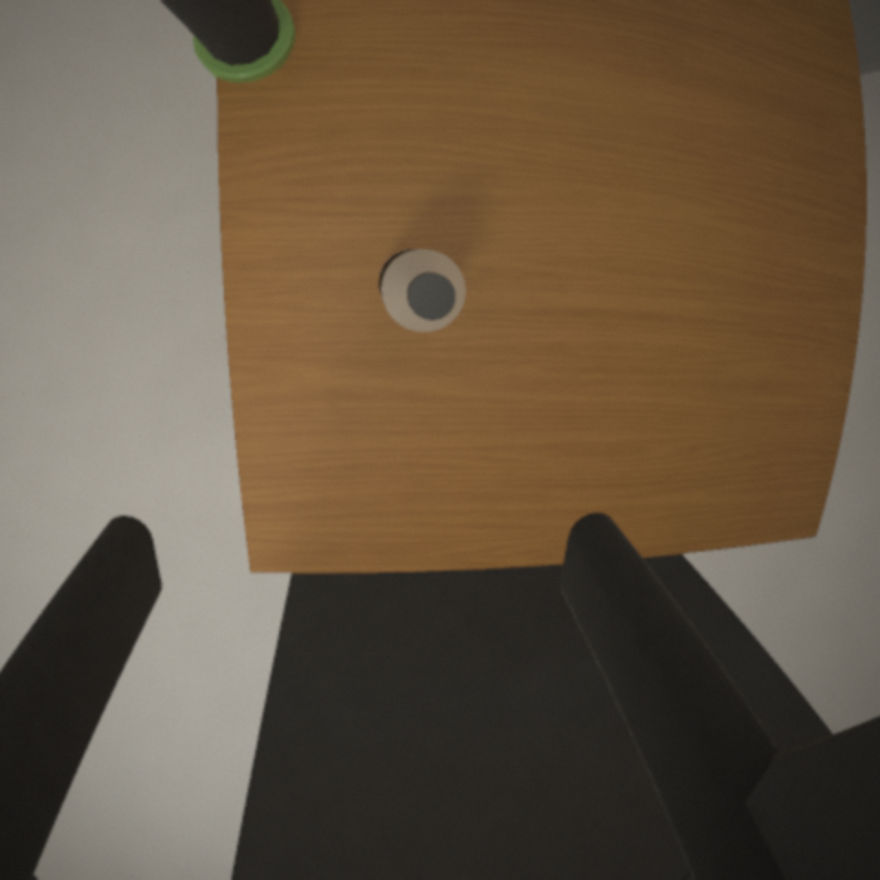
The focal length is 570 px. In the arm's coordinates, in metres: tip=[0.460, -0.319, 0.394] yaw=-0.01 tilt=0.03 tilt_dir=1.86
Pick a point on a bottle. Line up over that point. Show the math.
Bottle: pixel (424, 290)
Spot straight below the gripper: (363, 314)
Offset right in the picture ≈ 0.039 m
Offset up in the picture ≈ 0.034 m
Picture right, in the arm's axes = (cos(yaw), sin(yaw)) = (cos(-0.01), sin(-0.01)) = (1.000, -0.010)
Picture up, in the arm's axes = (-sin(yaw), cos(yaw)) = (0.010, 1.000)
Move = offset right × picture right + offset up × picture up = 0.039 × (1.000, -0.010) + 0.034 × (0.010, 1.000) = (0.039, 0.034) m
Target = tip + move = (0.460, -0.319) + (0.039, 0.034) = (0.499, -0.285) m
Length of the move = √(0.039² + 0.034²) = 0.052 m
Lined up before the move (within 0.02 m)? 0.052 ≥ 0.02, so no
